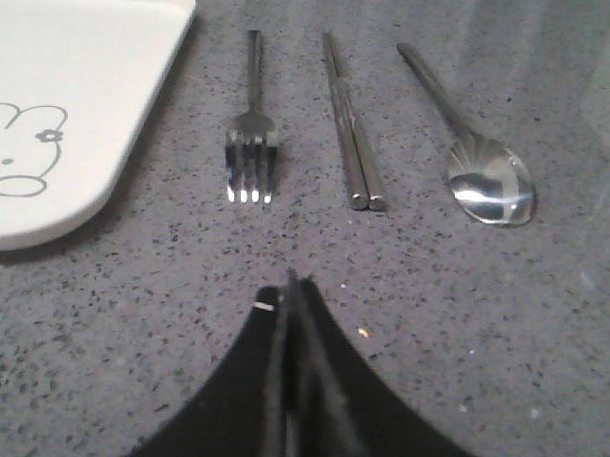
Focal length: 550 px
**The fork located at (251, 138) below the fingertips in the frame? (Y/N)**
N

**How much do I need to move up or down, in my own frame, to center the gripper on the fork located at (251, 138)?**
Up 2 mm

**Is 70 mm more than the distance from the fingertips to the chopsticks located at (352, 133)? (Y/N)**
N

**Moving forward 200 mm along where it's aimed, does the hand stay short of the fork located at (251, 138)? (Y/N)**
N

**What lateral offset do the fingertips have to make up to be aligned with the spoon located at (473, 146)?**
Right 88 mm

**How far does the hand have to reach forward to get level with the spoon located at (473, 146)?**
Around 154 mm

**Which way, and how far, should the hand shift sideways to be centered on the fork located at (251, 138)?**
Left 17 mm

